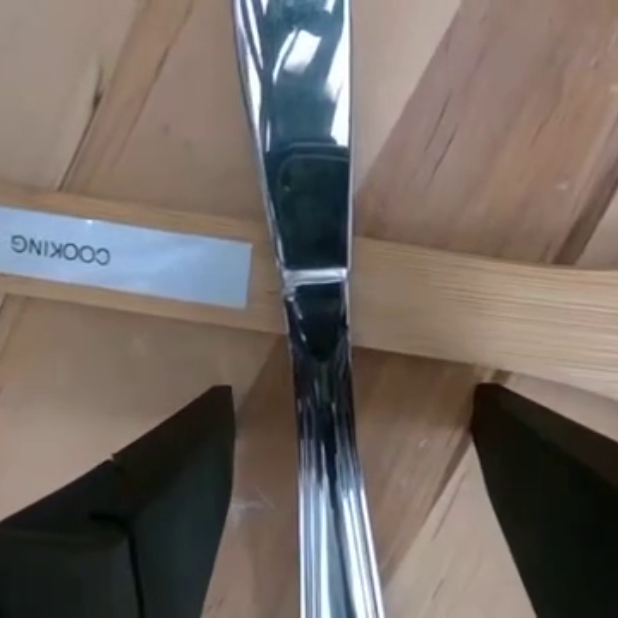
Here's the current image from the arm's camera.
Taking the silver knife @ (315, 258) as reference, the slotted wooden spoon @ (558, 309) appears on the right side in the photo.
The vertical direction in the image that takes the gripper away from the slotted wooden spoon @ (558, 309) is down.
